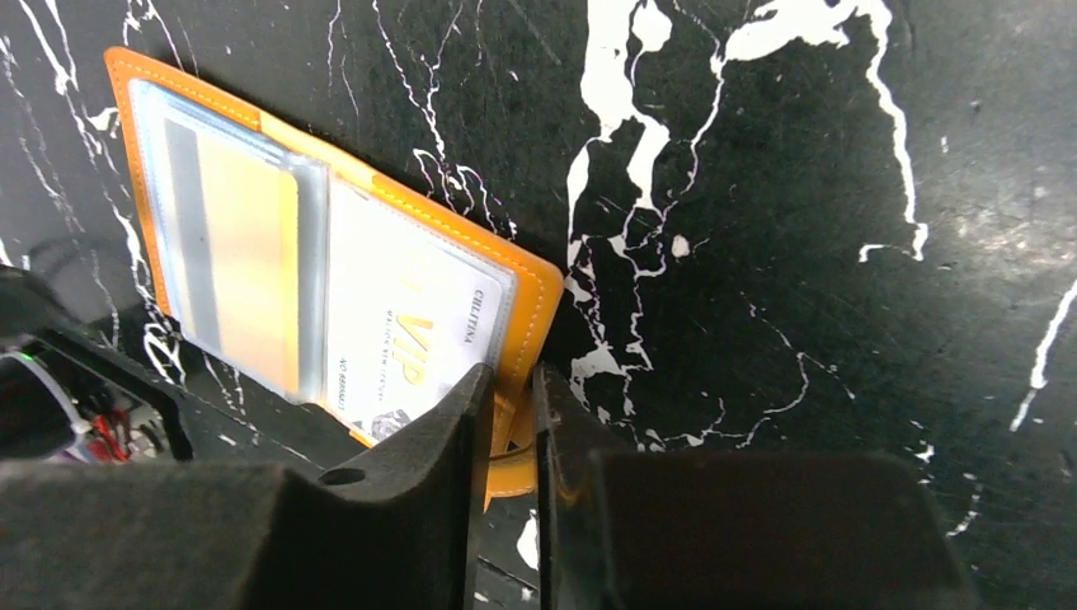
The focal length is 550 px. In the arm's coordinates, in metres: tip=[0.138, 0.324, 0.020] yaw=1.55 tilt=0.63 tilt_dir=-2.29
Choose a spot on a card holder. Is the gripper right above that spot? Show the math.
Card holder: at (330, 282)
Spot straight below the gripper: (510, 375)
Gap right in the picture ≈ -0.062 m
Gap up in the picture ≈ 0.015 m
Picture right, in the arm's axes = (cos(yaw), sin(yaw)) = (cos(1.55), sin(1.55)) = (0.021, 1.000)
Picture up, in the arm's axes = (-sin(yaw), cos(yaw)) = (-1.000, 0.021)
Move = gap right × picture right + gap up × picture up = -0.062 × (0.021, 1.000) + 0.015 × (-1.000, 0.021) = (-0.016, -0.062) m
Goal = tip + move = (0.138, 0.324) + (-0.016, -0.062) = (0.122, 0.262) m
Distance to move = √((-0.016)² + (-0.062)²) = 0.064 m
Lined up (within 0.02 m)? 0.064 ≥ 0.02, so no
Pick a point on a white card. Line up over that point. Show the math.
White card: at (421, 295)
Spot straight below the gripper: (510, 375)
Gap right in the picture ≈ -0.027 m
Gap up in the picture ≈ 0.018 m
Picture right, in the arm's axes = (cos(yaw), sin(yaw)) = (cos(1.55), sin(1.55)) = (0.021, 1.000)
Picture up, in the arm's axes = (-sin(yaw), cos(yaw)) = (-1.000, 0.021)
Move = gap right × picture right + gap up × picture up = -0.027 × (0.021, 1.000) + 0.018 × (-1.000, 0.021) = (-0.019, -0.027) m
Goal = tip + move = (0.138, 0.324) + (-0.019, -0.027) = (0.119, 0.297) m
Distance to move = √((-0.019)² + (-0.027)²) = 0.033 m
Lined up already (within 0.02 m)? 0.033 ≥ 0.02, so no
